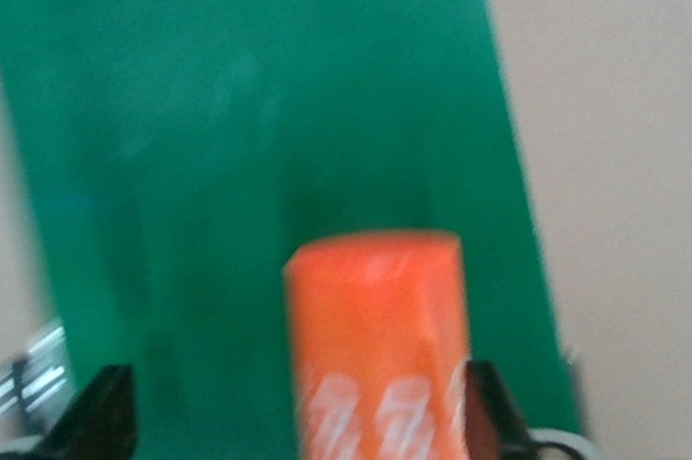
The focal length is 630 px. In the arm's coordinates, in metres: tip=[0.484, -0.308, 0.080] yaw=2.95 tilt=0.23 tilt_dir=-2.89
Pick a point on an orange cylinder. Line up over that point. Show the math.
Orange cylinder: pixel (375, 398)
Where the gripper would land: (302, 382)
Gap right in the picture: about 0.016 m
Gap up in the picture: about 0.001 m
Picture right, in the arm's axes = (cos(yaw), sin(yaw)) = (cos(2.95), sin(2.95)) = (-0.982, 0.190)
Picture up, in the arm's axes = (-sin(yaw), cos(yaw)) = (-0.190, -0.982)
Move = gap right * picture right + gap up * picture up = 0.016 * (-0.982, 0.190) + 0.001 * (-0.190, -0.982) = (-0.016, 0.002) m
Target = tip + move = (0.484, -0.308) + (-0.016, 0.002) = (0.468, -0.306) m
Distance to move = sqrt((-0.016)^2 + 0.002^2) = 0.016 m
Lined up to begin with (within 0.02 m)? 0.016 < 0.02, so yes
